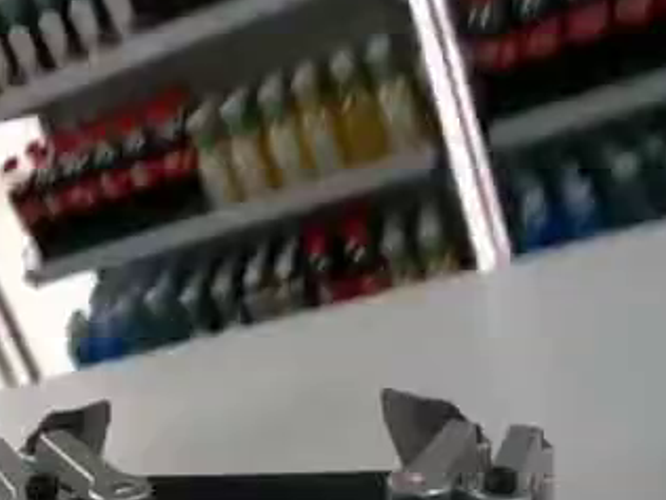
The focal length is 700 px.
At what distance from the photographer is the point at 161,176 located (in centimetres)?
137.5

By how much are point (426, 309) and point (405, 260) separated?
831 millimetres

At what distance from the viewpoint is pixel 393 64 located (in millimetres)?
1280

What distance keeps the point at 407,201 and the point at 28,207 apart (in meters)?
0.81

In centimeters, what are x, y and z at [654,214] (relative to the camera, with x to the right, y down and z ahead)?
(54.9, -6.1, 129.7)

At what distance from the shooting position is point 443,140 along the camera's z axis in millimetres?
1215

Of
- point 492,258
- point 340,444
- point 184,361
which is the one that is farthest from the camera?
point 492,258

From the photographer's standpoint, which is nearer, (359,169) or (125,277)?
(359,169)

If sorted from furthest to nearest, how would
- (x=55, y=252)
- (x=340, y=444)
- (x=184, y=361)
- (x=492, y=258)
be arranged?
1. (x=55, y=252)
2. (x=492, y=258)
3. (x=184, y=361)
4. (x=340, y=444)

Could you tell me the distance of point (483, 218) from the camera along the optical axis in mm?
1247

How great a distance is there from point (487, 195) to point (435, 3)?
12.84 inches

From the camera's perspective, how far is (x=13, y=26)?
1.33m

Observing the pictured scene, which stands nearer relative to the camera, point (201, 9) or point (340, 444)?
point (340, 444)

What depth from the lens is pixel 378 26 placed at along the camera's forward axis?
1578 millimetres

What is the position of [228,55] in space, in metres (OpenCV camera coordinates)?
(-0.244, -0.448, 1.608)

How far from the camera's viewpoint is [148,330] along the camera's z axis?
1.47 m

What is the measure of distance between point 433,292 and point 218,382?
0.18 m

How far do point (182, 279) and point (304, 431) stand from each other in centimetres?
115.4

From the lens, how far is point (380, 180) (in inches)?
51.85

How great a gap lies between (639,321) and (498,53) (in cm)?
88.4

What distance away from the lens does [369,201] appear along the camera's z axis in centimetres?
152.1

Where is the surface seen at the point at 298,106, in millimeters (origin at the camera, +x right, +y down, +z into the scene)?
(-69, -269, 1329)

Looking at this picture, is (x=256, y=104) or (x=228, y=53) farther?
(x=228, y=53)
